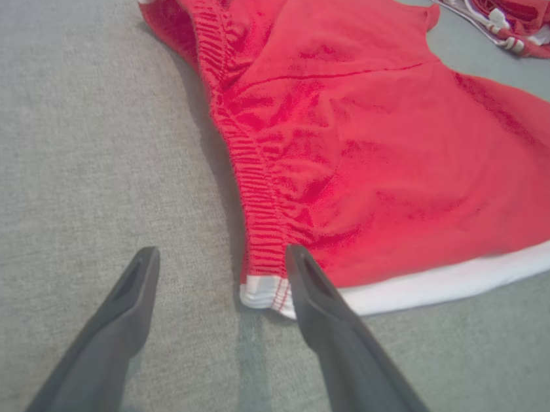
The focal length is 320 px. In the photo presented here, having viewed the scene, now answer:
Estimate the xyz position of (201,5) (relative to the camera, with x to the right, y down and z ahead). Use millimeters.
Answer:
(-37, -101, 164)

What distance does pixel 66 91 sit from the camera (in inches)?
5.94

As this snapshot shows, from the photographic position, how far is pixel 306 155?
157mm

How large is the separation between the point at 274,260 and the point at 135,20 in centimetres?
18.2

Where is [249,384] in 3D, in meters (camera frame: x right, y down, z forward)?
(-0.009, 0.069, 0.118)

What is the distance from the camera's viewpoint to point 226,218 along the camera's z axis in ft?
0.485

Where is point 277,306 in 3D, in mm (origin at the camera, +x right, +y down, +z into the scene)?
(1, 39, 124)

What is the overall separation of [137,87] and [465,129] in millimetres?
228

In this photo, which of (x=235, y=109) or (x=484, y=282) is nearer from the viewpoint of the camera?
(x=235, y=109)

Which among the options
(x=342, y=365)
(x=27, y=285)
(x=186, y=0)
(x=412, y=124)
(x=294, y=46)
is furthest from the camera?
(x=412, y=124)

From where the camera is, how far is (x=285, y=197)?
0.139 meters

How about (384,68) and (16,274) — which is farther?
(384,68)

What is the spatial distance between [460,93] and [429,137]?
0.081 metres

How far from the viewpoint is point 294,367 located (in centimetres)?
12.9

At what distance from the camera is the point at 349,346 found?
0.068 m

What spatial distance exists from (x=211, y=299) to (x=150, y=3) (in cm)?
17.7

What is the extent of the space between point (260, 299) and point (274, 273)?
12mm

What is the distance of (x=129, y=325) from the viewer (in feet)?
0.232

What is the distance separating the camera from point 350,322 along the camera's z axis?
74 mm

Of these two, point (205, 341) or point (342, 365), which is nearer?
point (342, 365)

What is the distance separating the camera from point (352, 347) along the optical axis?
0.068 m

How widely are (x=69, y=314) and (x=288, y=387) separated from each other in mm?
89

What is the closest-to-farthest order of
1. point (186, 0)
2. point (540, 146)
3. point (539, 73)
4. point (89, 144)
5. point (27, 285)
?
point (27, 285) < point (89, 144) < point (186, 0) < point (540, 146) < point (539, 73)
